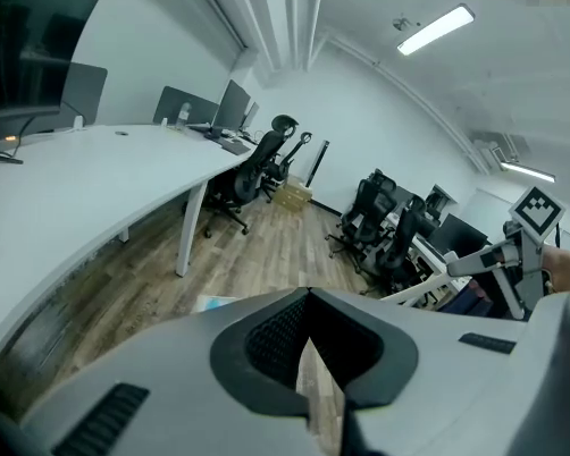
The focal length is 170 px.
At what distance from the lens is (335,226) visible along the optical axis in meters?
2.966

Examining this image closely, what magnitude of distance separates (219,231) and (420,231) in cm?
238.3

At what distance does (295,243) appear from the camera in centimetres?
199.5

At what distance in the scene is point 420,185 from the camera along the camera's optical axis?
2943 mm

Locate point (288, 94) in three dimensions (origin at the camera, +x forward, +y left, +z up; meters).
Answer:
(2.361, 0.000, 2.229)

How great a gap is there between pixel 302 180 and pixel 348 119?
4.582ft

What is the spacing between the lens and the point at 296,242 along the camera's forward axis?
2032 millimetres

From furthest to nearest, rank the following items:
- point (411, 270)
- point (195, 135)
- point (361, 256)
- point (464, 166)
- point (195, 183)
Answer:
point (464, 166)
point (361, 256)
point (411, 270)
point (195, 135)
point (195, 183)

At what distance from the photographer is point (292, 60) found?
1.698 m

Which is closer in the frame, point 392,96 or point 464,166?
point 392,96

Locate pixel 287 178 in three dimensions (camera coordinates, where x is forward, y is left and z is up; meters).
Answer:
(2.793, -0.036, 0.828)

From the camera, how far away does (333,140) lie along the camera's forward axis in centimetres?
269.2

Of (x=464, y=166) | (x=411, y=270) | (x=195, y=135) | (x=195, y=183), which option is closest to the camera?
(x=195, y=183)

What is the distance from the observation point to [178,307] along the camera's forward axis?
89.9cm

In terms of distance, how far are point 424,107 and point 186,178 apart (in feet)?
12.219

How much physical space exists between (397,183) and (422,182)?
669 mm

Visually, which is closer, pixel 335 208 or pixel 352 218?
pixel 352 218

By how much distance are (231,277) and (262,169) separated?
900 millimetres

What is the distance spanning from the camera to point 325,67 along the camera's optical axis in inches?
81.41

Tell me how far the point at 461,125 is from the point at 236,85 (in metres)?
4.686

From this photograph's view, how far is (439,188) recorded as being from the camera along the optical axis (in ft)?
9.820

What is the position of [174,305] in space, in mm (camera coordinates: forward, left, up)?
(894, 637, -455)
